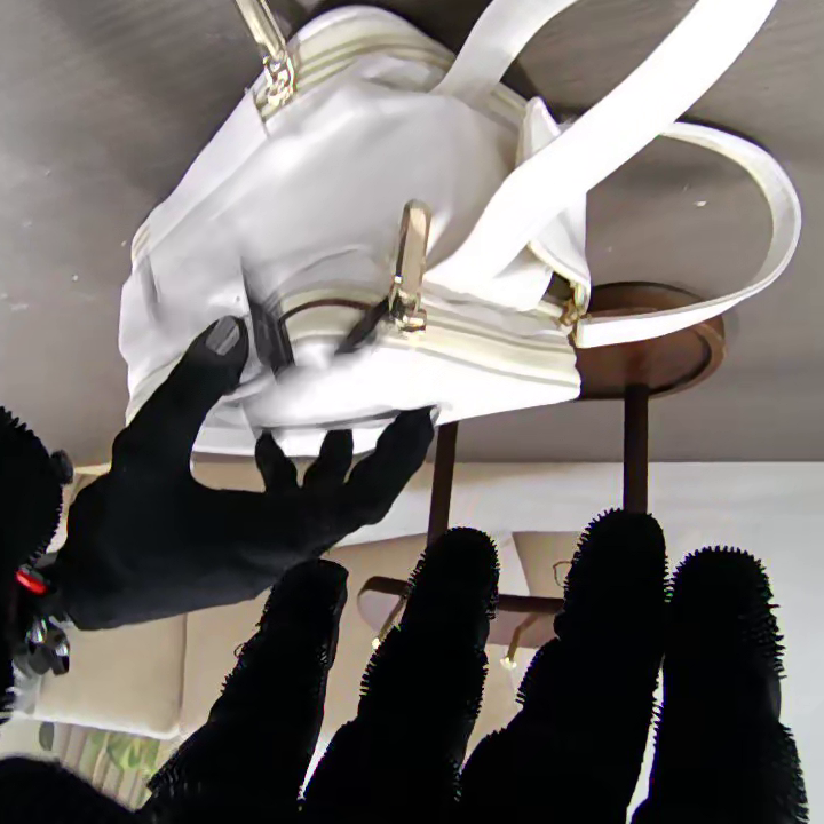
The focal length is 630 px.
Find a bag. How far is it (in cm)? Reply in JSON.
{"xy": [413, 313], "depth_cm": 22.2}
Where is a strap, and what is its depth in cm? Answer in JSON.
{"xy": [556, 190], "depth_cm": 18.4}
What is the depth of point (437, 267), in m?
0.221
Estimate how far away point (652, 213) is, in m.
0.289
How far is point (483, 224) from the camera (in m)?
0.201
